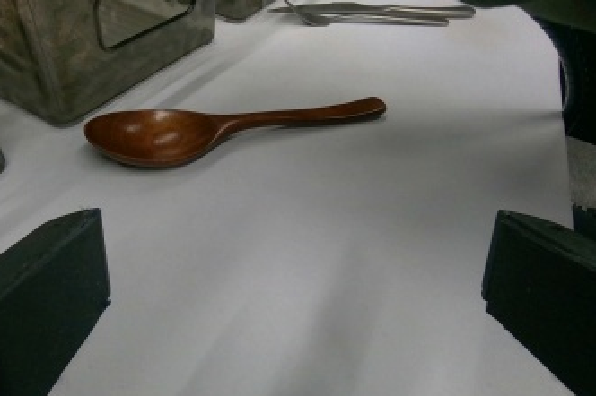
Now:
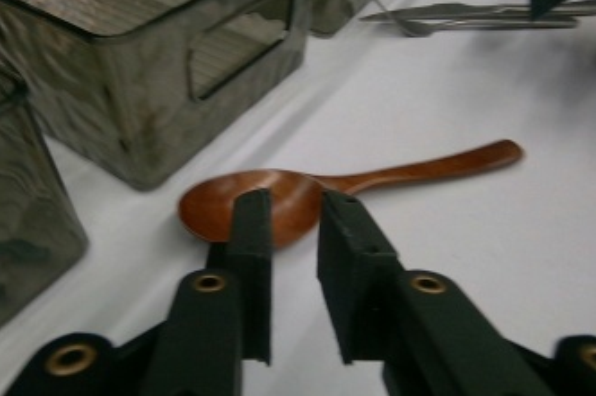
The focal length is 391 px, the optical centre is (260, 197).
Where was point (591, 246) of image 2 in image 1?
[430, 169]
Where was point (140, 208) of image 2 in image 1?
[56, 140]
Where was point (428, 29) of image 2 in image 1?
[326, 21]
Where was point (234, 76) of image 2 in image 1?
[141, 34]
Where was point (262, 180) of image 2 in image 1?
[160, 116]
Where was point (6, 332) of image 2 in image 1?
out of view
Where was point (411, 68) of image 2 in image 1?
[307, 48]
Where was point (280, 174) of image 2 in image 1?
[177, 113]
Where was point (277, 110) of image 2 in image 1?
[186, 73]
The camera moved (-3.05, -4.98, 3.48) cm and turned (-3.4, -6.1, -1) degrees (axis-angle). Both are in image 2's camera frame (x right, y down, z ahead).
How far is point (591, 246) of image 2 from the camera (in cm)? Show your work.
Same point in image 1: (430, 169)
Lens distortion: small
With the camera's turn undone = (430, 169) rotated by (3.4, 6.1, 1) degrees = (484, 147)
Parallax in x = 484 - 591 = -107 px
Pixels from centre = 484 - 260 = 224 px
Depth = (focal length * move right - pixels from centre * move ahead) / parallax = (391 * (-3.05) - 224 * 3.48) / (-107) = (-1192.55 - 779.52) / (-107) = -1972.07 / (-107) = 18.4 cm
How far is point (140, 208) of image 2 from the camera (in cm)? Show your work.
Same point in image 1: (56, 140)
Lens distortion: small
With the camera's turn undone = (56, 140) rotated by (3.4, 6.1, 1) degrees = (106, 116)
Parallax in y = 116 - 208 = -92 px
Pixels from centre = 116 - 197 = -81 px
Depth = (focal length * move down - pixels from centre * move ahead) / parallax = (391 * (-4.98) - (-81) * 3.48) / (-92) = (-1947.18 - (-281.88)) / (-92) = -1665.3 / (-92) = 18.1 cm
